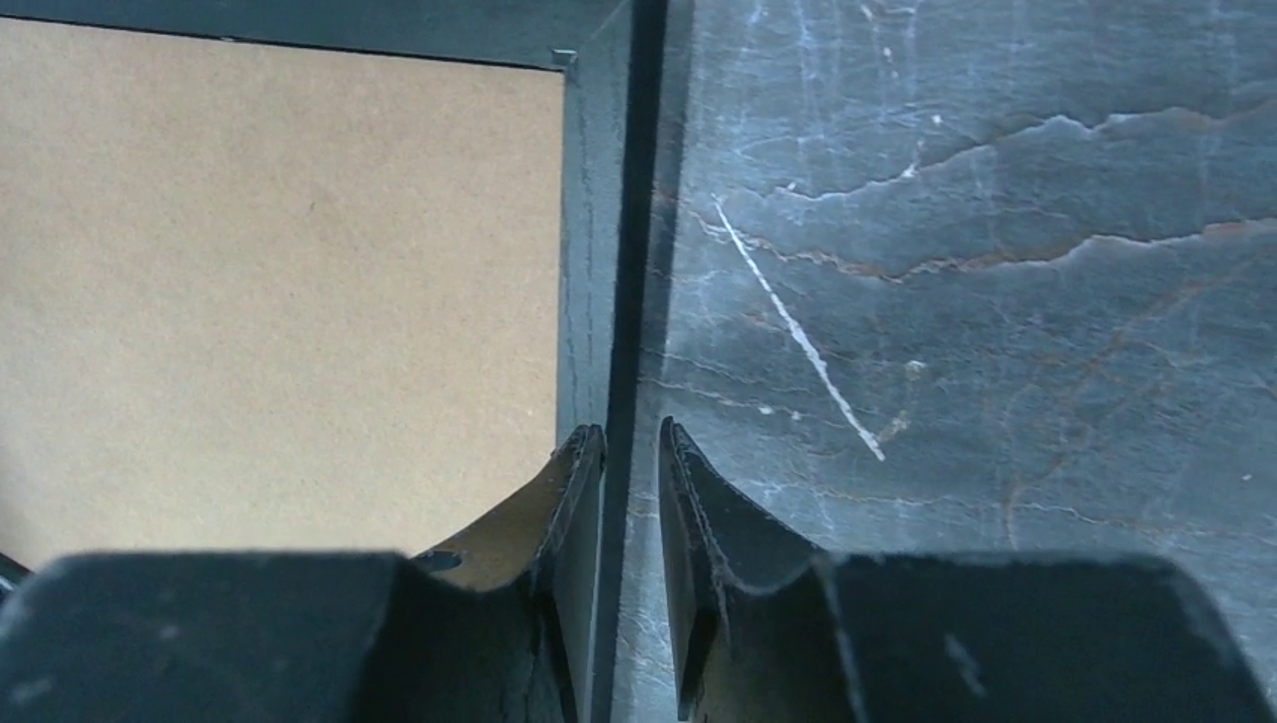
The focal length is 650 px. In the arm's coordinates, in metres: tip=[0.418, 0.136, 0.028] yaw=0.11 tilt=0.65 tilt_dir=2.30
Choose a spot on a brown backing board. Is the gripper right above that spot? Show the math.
Brown backing board: at (280, 207)
Going straight down, the gripper lands at: (658, 406)
Offset right in the picture: about -0.116 m
Offset up in the picture: about 0.044 m
Picture right, in the arm's axes = (cos(yaw), sin(yaw)) = (cos(0.11), sin(0.11)) = (0.994, 0.110)
Picture up, in the arm's axes = (-sin(yaw), cos(yaw)) = (-0.110, 0.994)
Move = offset right * picture right + offset up * picture up = -0.116 * (0.994, 0.110) + 0.044 * (-0.110, 0.994) = (-0.120, 0.031) m
Target = tip + move = (0.418, 0.136) + (-0.120, 0.031) = (0.298, 0.167) m
Distance to move = sqrt((-0.120)^2 + 0.031^2) = 0.124 m
Lined up (within 0.02 m)? 0.124 >= 0.02, so no
